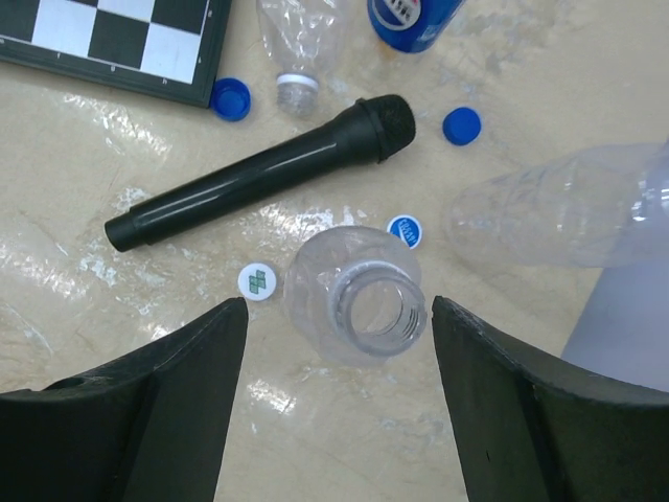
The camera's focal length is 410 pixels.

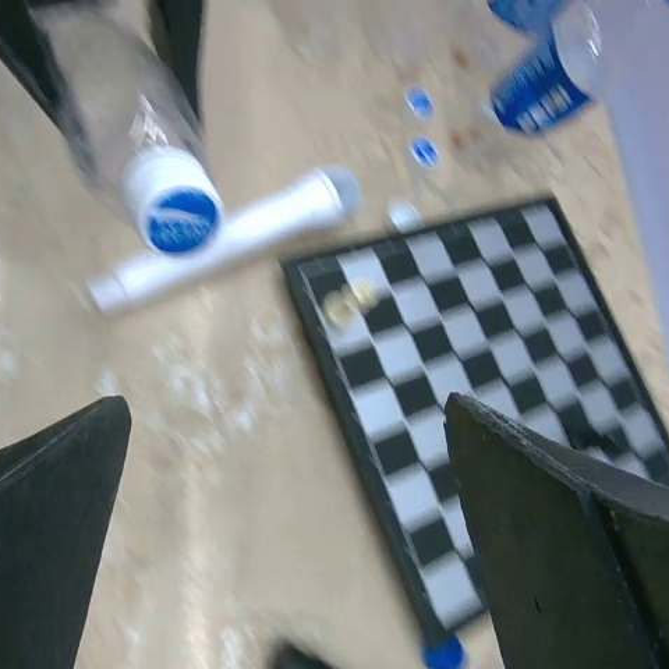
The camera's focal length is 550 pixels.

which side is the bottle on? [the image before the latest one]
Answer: right
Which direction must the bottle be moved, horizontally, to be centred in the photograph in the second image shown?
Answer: right
